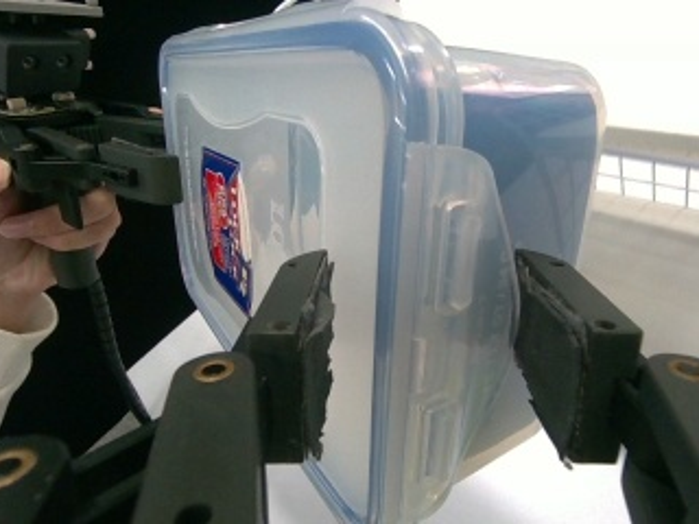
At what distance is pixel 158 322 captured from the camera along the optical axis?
4.050ft

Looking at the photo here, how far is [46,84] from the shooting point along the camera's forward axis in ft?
0.87

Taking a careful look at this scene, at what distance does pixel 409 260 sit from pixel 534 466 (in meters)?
0.27

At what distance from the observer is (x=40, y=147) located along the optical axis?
0.789 ft

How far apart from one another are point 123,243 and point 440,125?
1165 millimetres

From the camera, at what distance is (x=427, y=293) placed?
3.49 inches

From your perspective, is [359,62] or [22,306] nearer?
[359,62]

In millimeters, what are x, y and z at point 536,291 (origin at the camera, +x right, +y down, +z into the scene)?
(35, 6, 87)

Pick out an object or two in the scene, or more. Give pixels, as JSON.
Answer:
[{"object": "container", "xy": [302, 164]}]

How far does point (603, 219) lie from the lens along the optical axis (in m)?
0.38

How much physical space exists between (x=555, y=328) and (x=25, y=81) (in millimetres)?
286

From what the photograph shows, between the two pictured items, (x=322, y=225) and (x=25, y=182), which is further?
(x=25, y=182)

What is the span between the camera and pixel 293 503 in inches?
14.04

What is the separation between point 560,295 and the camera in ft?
0.26

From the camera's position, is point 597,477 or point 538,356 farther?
point 597,477

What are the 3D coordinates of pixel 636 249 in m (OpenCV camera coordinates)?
(0.221, -0.009, 0.350)

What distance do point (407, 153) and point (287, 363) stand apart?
0.129 ft

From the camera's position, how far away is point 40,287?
307 mm
